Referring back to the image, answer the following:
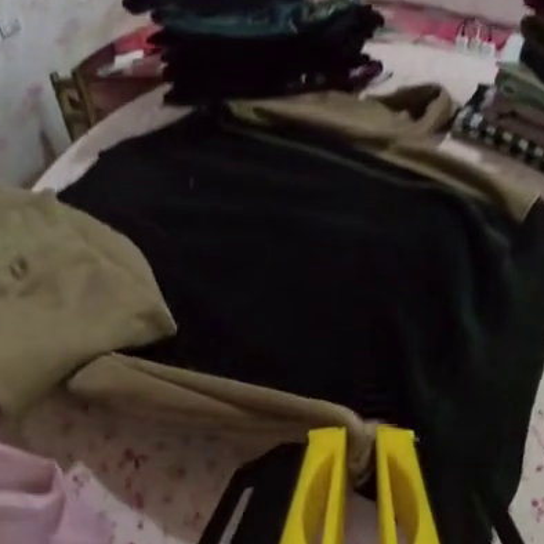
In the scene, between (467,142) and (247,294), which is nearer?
(247,294)

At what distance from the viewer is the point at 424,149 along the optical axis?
0.59 metres

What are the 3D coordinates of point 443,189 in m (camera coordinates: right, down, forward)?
(0.225, -0.126, 0.514)

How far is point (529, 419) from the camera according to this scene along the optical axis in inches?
11.34

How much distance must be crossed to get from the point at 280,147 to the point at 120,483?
53.7 cm

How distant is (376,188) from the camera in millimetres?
547

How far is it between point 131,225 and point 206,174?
14.4cm

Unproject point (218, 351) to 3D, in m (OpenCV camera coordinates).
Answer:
(-0.055, 0.077, 0.392)

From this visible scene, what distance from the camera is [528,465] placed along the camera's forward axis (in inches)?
10.24

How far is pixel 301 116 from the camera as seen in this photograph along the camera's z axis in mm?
671

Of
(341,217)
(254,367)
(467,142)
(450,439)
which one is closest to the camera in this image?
(450,439)

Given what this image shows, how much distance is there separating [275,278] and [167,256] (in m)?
0.15

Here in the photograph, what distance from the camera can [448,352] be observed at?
34.7 centimetres

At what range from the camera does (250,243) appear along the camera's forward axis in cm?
49.9

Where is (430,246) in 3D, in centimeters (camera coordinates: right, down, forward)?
(18.5, -3.9, 45.3)

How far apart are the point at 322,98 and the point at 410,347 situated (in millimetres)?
578

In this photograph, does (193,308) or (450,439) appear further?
(193,308)

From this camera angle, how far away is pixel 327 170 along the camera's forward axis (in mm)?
591

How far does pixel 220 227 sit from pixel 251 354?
21.0cm

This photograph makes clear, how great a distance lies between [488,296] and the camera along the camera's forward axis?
38.9 cm

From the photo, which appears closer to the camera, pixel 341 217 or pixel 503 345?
pixel 503 345

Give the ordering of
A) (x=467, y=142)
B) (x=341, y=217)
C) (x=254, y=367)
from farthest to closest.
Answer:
(x=467, y=142)
(x=341, y=217)
(x=254, y=367)

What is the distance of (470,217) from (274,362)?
31.4 cm
